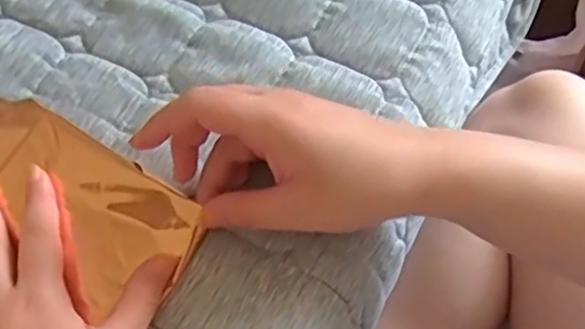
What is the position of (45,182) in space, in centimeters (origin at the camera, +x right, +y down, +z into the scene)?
(-14.1, 1.1, 39.6)

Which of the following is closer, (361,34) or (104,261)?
(104,261)

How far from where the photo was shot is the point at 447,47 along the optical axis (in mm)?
443

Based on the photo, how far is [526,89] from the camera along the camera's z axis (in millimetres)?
630

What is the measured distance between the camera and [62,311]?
345 mm

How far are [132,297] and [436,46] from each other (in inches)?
9.60

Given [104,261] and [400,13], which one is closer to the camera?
[104,261]

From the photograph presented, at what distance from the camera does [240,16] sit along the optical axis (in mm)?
453

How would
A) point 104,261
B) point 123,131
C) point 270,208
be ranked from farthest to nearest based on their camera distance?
point 123,131
point 104,261
point 270,208

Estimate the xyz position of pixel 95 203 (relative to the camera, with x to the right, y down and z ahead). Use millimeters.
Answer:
(-112, 23, 393)

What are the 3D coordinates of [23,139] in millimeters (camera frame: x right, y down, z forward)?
(-159, -14, 414)

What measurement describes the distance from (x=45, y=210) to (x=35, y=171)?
2.6cm

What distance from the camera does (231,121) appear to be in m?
0.34

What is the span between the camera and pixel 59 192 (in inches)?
15.64

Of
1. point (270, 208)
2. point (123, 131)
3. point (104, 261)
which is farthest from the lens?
point (123, 131)

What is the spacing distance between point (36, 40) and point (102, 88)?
58 millimetres

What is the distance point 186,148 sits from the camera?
14.78 inches

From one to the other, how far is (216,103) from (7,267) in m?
0.14

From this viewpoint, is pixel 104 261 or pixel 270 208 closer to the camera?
pixel 270 208

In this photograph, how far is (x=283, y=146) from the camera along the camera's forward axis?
13.27 inches

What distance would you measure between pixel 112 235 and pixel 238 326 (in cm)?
9.0

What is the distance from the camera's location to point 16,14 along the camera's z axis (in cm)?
46.5

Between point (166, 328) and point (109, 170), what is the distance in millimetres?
98
